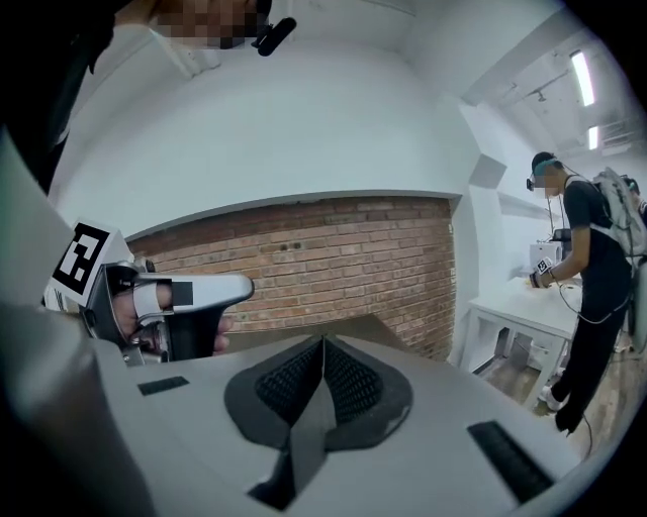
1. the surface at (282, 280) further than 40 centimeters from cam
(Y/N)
Y.
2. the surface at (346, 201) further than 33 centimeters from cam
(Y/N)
Y.
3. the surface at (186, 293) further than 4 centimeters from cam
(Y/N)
Y.
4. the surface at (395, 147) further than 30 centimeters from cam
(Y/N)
Y.
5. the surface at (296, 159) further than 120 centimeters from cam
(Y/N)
N.
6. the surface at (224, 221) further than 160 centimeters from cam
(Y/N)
N.
